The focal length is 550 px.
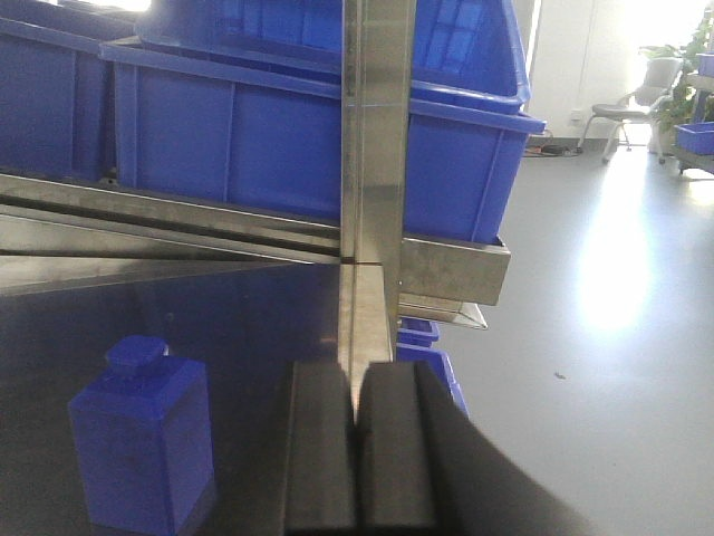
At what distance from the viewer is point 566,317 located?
199.4cm

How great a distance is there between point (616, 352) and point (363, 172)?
1.563 m

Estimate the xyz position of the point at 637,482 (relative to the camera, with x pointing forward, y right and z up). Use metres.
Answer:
(1.292, 0.649, -0.542)

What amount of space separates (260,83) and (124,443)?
15.97 inches

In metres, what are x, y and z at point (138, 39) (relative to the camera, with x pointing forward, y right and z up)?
(0.605, -0.241, 0.231)

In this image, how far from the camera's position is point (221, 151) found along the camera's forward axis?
1.934ft

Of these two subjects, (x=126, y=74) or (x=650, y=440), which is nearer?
(x=126, y=74)

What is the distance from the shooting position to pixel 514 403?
154.9 centimetres

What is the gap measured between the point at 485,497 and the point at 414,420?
1.00 inches

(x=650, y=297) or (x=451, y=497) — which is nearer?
(x=451, y=497)

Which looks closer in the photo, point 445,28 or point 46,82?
point 46,82

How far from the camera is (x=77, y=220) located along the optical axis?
56.9 centimetres

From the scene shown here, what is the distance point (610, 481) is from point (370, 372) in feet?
4.651

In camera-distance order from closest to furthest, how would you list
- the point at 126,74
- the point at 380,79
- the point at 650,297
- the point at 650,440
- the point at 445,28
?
the point at 380,79 → the point at 126,74 → the point at 445,28 → the point at 650,440 → the point at 650,297

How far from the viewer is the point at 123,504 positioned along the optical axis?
0.258 metres

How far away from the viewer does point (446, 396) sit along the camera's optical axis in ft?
0.334

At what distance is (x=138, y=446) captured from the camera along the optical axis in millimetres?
244

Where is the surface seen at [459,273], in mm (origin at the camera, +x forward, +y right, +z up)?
(610, 111, -25)

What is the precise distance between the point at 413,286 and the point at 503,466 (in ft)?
1.813

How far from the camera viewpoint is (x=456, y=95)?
56.9 centimetres

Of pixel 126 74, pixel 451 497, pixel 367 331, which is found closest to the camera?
pixel 451 497

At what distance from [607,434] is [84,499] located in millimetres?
1451

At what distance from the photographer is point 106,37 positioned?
2.686ft
